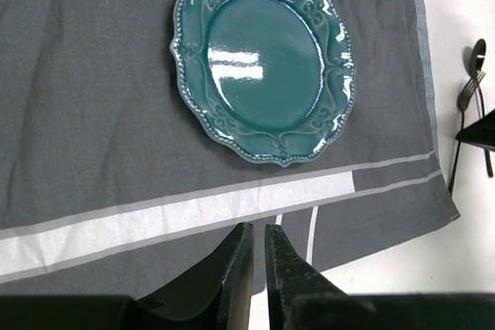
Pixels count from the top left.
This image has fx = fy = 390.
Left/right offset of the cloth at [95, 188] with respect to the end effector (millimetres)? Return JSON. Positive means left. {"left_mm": 132}
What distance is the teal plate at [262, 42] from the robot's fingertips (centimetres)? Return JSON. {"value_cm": 27.9}
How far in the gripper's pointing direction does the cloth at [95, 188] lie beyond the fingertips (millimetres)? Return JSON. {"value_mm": 109}
